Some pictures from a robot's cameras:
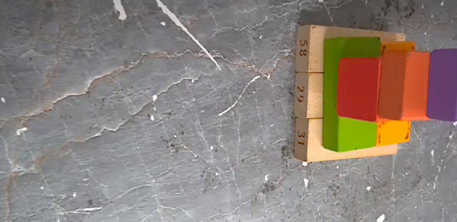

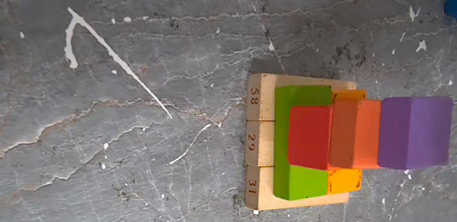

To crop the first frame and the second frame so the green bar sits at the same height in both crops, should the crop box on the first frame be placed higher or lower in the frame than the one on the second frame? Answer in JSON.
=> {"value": "higher"}
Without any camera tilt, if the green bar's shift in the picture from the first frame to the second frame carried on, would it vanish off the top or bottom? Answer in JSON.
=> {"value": "bottom"}
